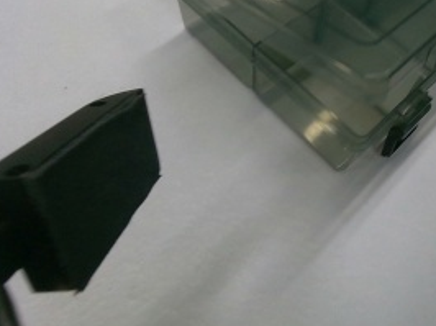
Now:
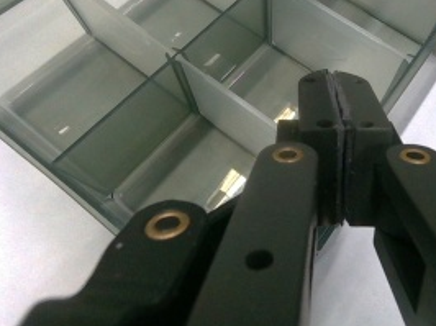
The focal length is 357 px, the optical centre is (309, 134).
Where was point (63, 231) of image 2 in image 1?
[219, 108]
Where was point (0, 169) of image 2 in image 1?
[179, 63]
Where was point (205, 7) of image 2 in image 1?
out of view
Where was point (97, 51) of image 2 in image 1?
[244, 2]
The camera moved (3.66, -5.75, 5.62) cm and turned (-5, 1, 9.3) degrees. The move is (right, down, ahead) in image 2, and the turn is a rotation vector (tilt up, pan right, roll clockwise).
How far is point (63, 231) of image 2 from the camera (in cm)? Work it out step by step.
Same point in image 1: (219, 108)
Lens distortion: small
With the camera's turn undone = (219, 108) rotated by (5, -1, -9.3) degrees = (206, 92)
Parallax in x = 206 − 63 = 143 px
Pixels from centre = 206 − 309 = -103 px
Depth = (focal length × move right − pixels from centre × move ahead) ÷ parallax = (357 × 3.66 − (-103) × 5.62) ÷ 143 = (1306.62 − (-578.86)) ÷ 143 = 1885.48 ÷ 143 = 13.2 cm
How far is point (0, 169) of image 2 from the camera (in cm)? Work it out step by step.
Same point in image 1: (179, 63)
Lens distortion: small
With the camera's turn undone = (179, 63) rotated by (5, -1, -9.3) degrees = (157, 53)
Parallax in x = 157 − 0 = 157 px
Pixels from centre = 157 − 309 = -152 px
Depth = (focal length × move right − pixels from centre × move ahead) ÷ parallax = (357 × 3.66 − (-152) × 5.62) ÷ 157 = (1306.62 − (-854.24)) ÷ 157 = 2160.86 ÷ 157 = 13.8 cm
